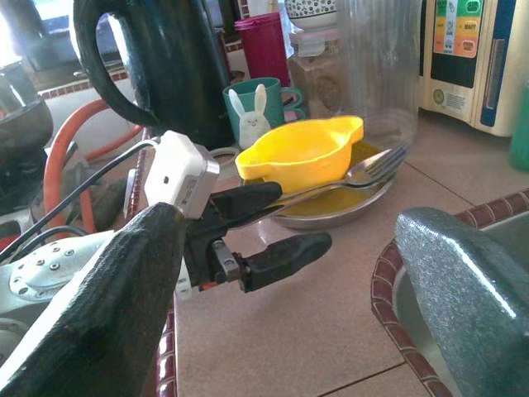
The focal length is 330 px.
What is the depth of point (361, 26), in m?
0.37
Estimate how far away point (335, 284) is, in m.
0.26
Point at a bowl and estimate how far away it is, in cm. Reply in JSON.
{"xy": [294, 146], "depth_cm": 39.3}
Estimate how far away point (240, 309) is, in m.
0.26
